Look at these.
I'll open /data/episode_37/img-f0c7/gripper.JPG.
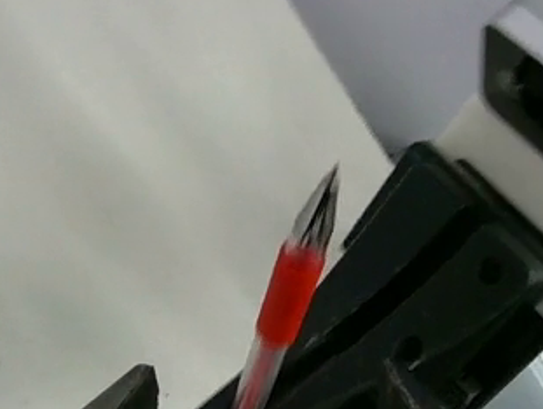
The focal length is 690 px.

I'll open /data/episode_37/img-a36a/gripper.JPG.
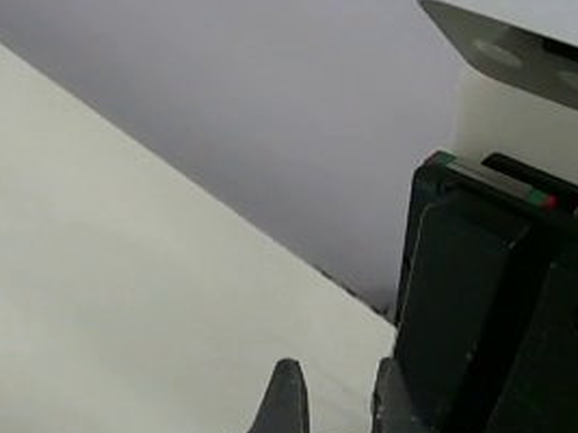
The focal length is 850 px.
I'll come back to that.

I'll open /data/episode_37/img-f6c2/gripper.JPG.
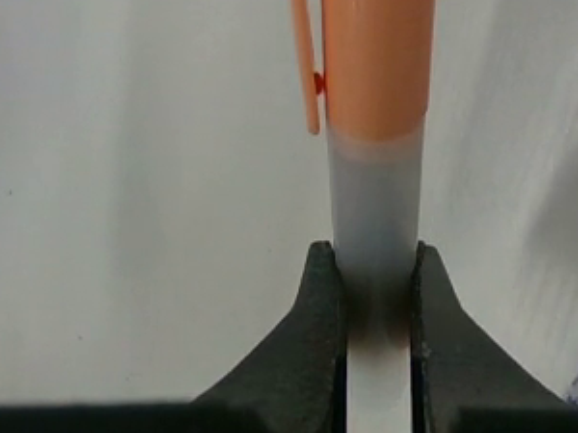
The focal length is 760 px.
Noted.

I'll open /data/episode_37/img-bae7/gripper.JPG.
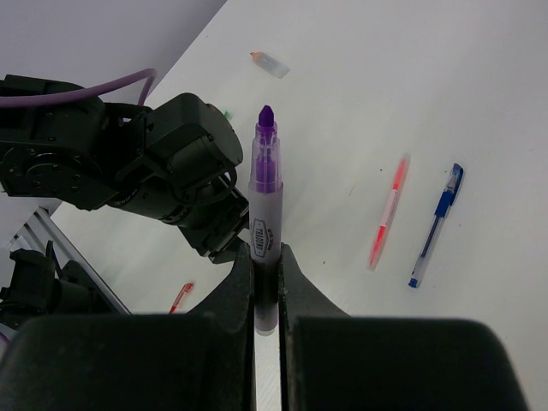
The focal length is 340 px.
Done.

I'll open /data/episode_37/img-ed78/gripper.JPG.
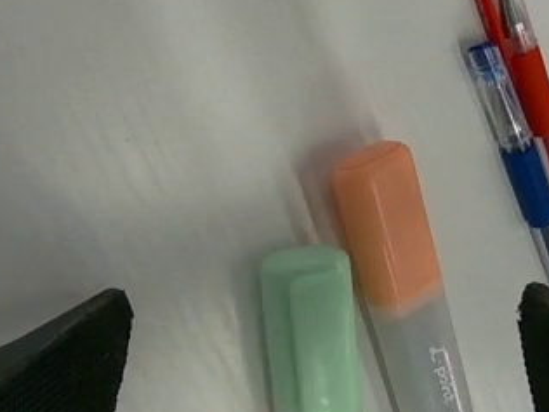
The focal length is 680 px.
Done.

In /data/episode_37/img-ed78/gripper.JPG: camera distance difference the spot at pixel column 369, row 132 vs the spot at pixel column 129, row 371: 1.1 inches
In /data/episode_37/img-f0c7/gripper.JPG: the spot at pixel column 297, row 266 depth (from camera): 5.7 inches
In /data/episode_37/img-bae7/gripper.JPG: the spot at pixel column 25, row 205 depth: 27.0 inches
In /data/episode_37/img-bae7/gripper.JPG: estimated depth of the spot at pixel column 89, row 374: 1.2 inches
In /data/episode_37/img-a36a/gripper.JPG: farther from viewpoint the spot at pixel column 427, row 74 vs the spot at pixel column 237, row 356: the spot at pixel column 427, row 74
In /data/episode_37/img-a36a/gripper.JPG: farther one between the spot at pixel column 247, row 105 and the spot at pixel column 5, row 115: the spot at pixel column 247, row 105
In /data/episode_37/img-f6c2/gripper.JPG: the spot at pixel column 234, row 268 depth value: 10.6 inches
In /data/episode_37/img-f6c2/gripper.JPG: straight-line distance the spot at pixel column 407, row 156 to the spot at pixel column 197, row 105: 6.8 inches
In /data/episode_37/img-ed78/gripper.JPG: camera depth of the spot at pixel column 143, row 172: 6.3 inches
